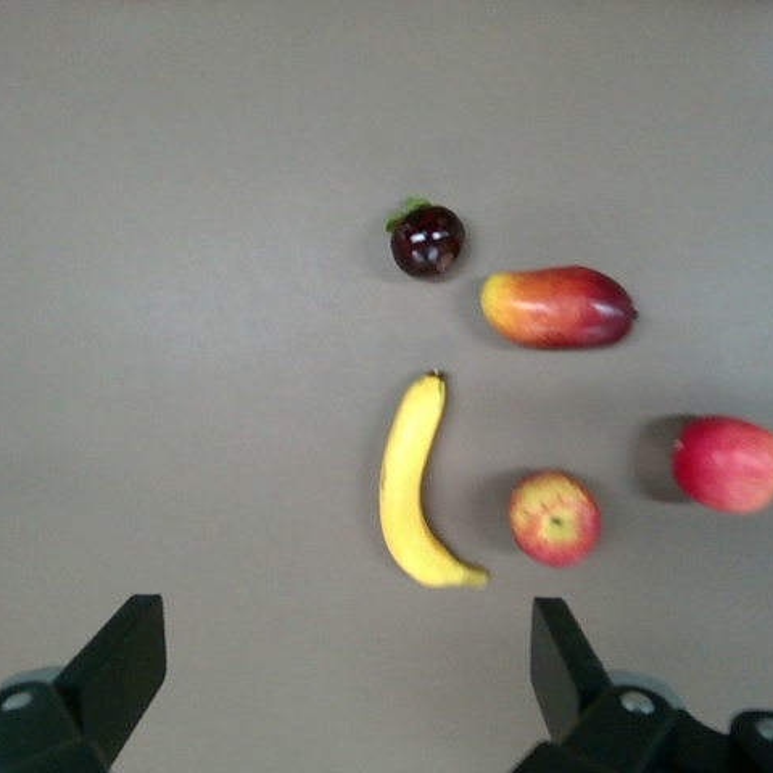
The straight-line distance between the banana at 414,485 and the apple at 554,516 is 5 in.
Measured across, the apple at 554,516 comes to 3 in.
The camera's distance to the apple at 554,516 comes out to 19 in.
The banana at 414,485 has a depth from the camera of 21 in.
